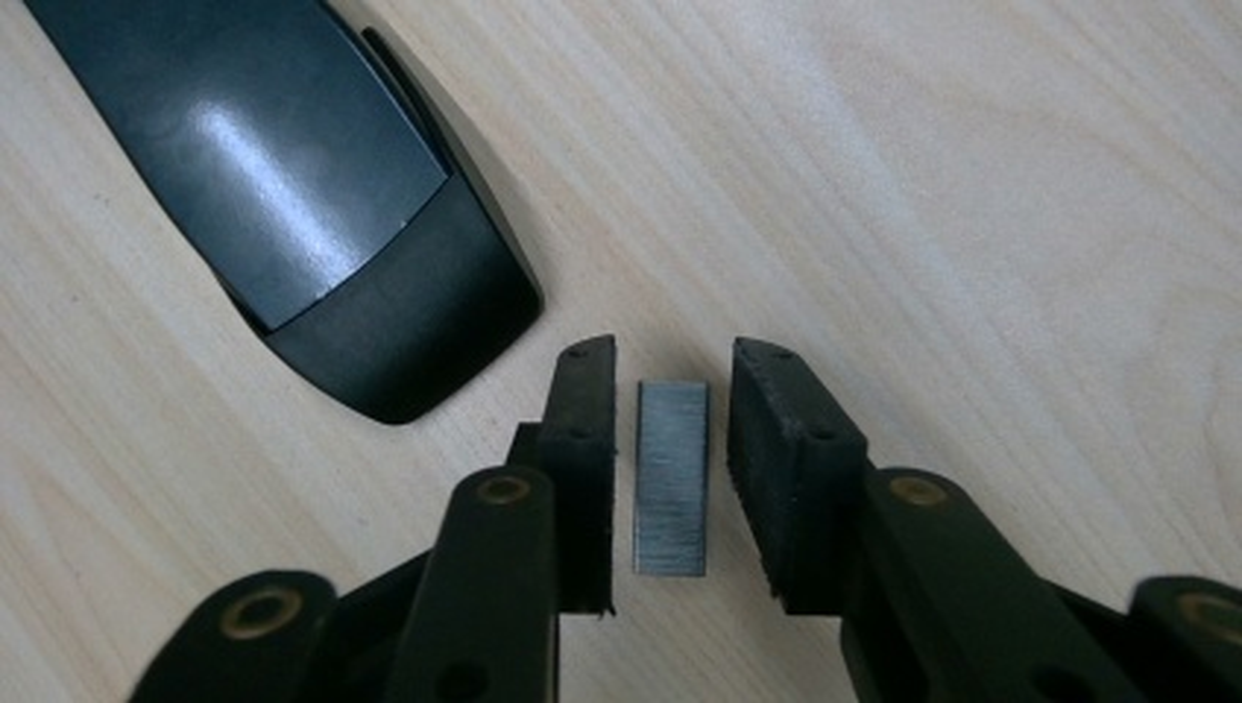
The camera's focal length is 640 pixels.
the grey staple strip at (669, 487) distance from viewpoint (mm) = 92
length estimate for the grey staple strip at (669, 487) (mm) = 28
